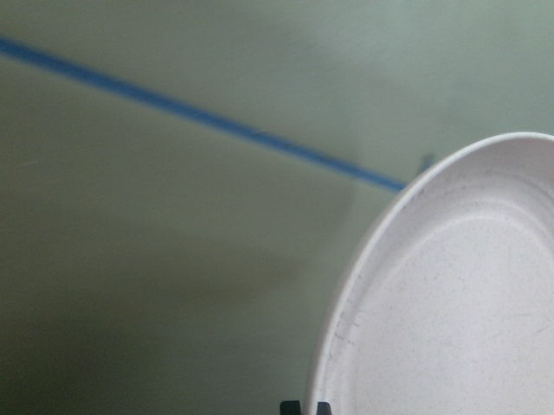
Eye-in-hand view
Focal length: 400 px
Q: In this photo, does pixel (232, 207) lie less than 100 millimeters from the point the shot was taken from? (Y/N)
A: N
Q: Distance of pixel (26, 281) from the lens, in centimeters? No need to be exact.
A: Close to 25 centimeters.
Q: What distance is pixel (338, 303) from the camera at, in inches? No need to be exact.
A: Roughly 6 inches.
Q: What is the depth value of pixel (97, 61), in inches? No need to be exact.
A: Close to 10 inches.
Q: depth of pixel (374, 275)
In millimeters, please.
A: Somewhere near 181 millimeters.
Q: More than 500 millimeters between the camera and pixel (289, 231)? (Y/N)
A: N
